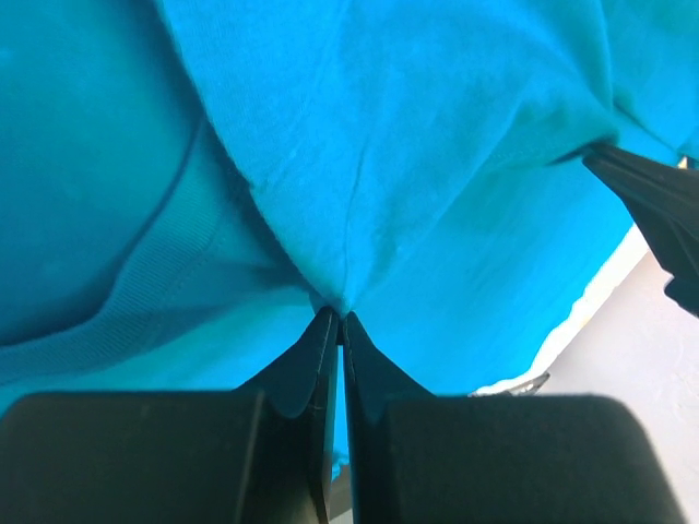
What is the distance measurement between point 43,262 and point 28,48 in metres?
0.046

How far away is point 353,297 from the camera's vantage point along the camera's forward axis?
14.5 centimetres

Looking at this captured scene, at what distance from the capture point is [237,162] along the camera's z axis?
10.9 cm

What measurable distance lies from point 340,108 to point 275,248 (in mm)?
48

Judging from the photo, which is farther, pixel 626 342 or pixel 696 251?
pixel 626 342

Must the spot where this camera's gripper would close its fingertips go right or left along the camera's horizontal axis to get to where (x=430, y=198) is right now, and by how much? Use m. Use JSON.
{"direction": "right", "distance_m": 0.034}

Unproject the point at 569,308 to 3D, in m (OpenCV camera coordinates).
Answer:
(0.282, 0.052, 0.525)

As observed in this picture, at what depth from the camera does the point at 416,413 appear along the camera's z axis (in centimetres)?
3.1

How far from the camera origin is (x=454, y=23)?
4.96 inches

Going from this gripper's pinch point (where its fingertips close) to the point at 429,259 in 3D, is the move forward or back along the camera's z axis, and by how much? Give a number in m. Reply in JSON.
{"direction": "forward", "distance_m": 0.066}

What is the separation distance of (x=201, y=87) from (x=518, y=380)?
64.0 cm

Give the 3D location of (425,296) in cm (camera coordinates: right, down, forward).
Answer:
(4.7, 1.7, 24.0)

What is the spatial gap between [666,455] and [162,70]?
879 millimetres

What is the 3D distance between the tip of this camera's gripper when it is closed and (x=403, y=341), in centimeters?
11.8

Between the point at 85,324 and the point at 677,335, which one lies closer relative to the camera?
the point at 85,324

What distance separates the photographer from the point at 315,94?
0.115 metres

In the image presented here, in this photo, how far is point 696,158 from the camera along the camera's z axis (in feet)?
1.366

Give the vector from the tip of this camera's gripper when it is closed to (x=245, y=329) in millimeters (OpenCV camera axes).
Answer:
(-33, 5, 6)

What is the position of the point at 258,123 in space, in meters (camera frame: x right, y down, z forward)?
(-0.021, -0.036, 0.107)

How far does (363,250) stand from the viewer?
14.8cm

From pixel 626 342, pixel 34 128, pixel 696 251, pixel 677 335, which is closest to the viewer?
pixel 34 128

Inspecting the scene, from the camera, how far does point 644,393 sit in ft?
2.283

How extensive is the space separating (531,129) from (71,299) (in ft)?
0.524

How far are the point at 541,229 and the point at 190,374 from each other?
0.809 feet

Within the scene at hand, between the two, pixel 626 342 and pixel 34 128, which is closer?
pixel 34 128

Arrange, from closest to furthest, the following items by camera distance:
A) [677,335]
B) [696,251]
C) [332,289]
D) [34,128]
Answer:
[34,128] < [332,289] < [696,251] < [677,335]

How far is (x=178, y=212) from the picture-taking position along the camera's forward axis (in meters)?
0.110
